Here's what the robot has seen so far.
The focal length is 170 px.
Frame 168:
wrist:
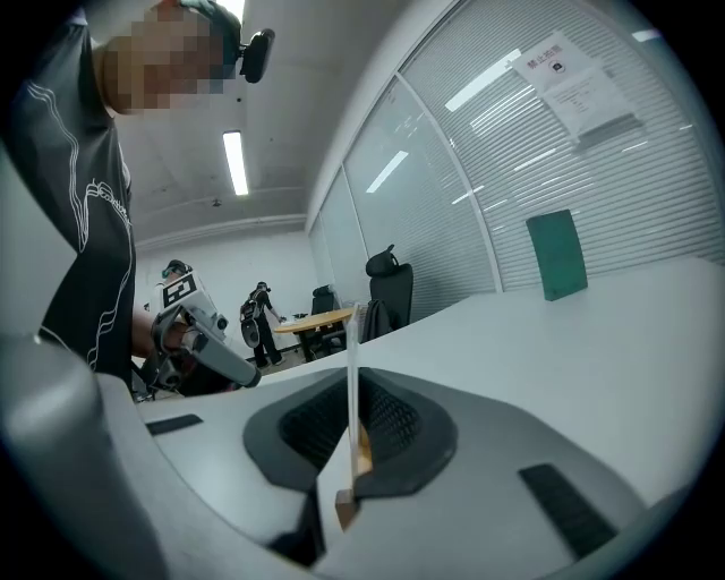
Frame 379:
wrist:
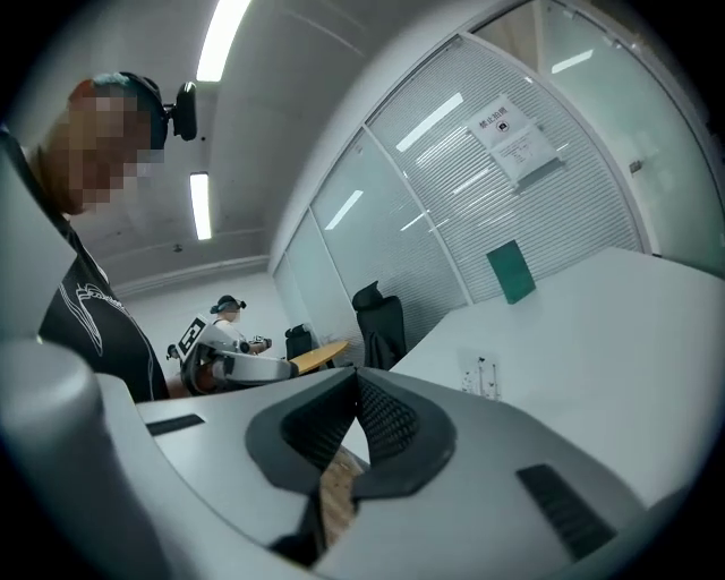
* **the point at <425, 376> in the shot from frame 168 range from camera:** 27 centimetres
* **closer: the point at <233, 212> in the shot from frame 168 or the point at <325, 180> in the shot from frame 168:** The point at <325, 180> in the shot from frame 168
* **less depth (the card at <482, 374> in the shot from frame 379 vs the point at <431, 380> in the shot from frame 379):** The card at <482, 374> in the shot from frame 379
